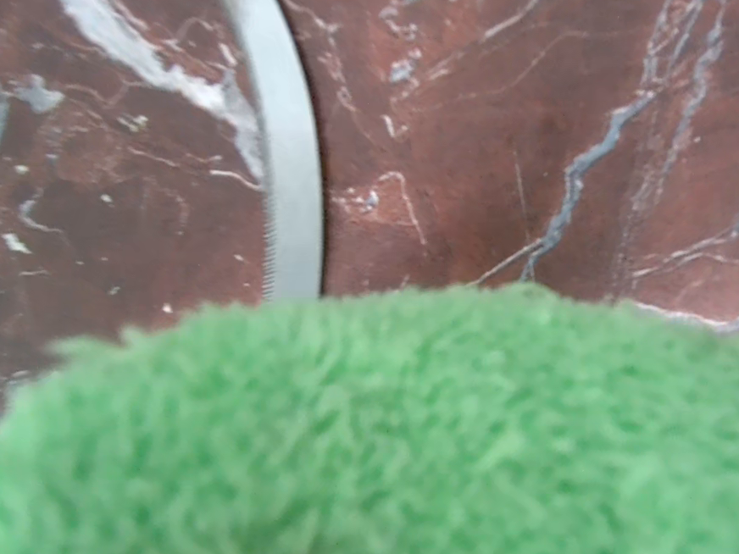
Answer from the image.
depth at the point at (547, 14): 13.1 centimeters
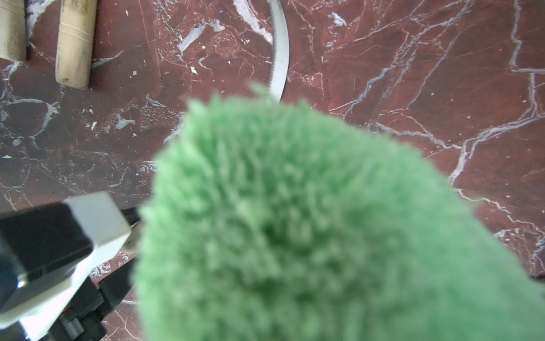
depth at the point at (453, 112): 16.3 centimeters
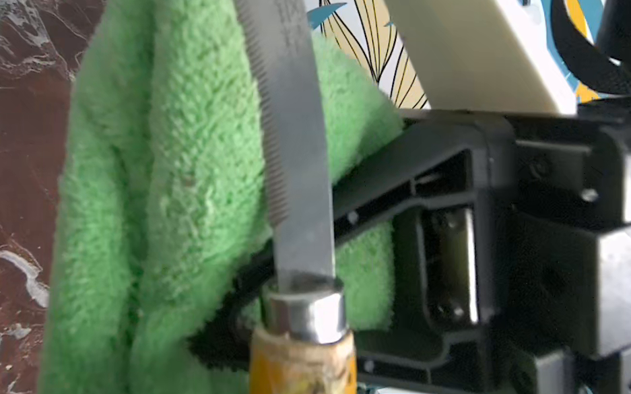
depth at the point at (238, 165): 8.8 centimeters
